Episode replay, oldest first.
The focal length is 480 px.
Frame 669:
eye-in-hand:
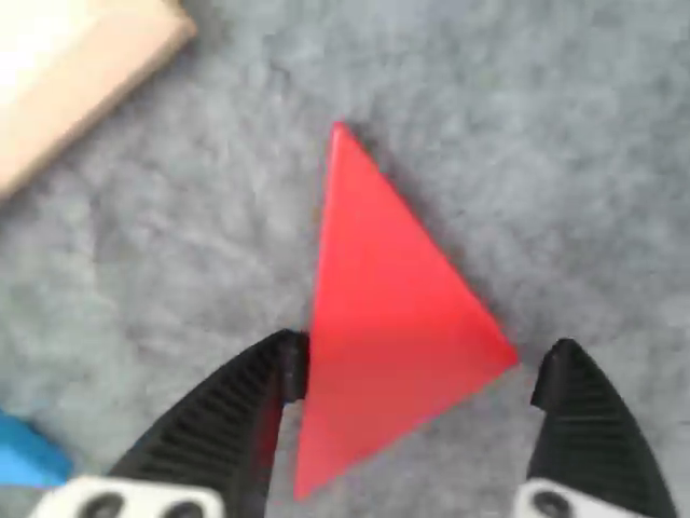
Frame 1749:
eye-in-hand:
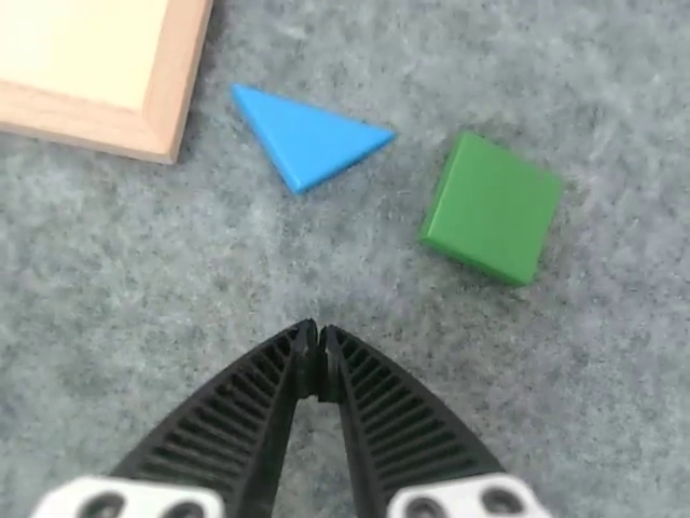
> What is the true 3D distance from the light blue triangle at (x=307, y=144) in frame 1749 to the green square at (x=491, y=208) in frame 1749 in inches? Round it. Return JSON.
{"result_in": 2}
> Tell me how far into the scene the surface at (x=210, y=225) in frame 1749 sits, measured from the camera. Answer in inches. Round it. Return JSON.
{"result_in": 5}
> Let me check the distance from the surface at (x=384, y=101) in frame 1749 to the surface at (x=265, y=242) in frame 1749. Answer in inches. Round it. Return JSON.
{"result_in": 2}
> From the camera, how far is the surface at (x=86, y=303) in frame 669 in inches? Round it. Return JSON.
{"result_in": 4}
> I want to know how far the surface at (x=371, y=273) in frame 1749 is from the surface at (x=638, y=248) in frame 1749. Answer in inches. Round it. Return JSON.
{"result_in": 4}
